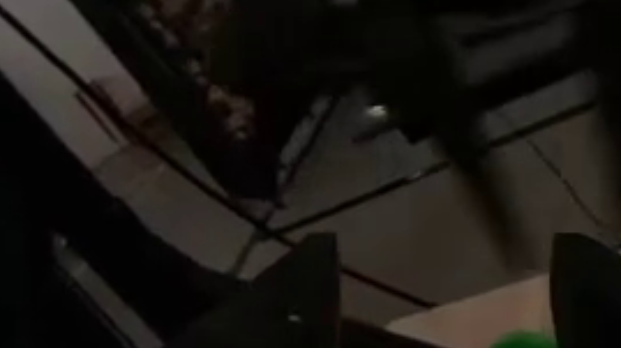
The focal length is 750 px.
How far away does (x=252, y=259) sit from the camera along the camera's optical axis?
3364 millimetres

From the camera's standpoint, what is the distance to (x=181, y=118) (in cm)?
356.9

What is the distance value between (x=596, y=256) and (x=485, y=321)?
58.7 cm

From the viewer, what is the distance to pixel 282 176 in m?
3.71

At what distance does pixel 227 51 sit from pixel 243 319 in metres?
0.16

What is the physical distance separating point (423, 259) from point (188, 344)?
249.0cm

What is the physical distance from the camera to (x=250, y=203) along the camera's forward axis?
3.72 m

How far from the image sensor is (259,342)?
0.07 meters

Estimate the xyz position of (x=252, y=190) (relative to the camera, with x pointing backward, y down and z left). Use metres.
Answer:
(-3.688, 0.074, 0.270)

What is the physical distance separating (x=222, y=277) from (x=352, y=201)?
267.1cm

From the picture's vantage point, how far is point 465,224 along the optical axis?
2.52 meters

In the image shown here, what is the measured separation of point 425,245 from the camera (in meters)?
2.58

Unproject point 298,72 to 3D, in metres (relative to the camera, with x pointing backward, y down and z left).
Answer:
(-0.227, -0.031, 0.003)

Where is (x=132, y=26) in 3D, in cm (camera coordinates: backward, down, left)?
(-338.8, -66.2, 78.4)

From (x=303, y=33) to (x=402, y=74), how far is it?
0.03 metres

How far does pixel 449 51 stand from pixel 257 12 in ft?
0.20

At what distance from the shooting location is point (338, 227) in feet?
10.12

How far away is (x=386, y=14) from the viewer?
22.5cm
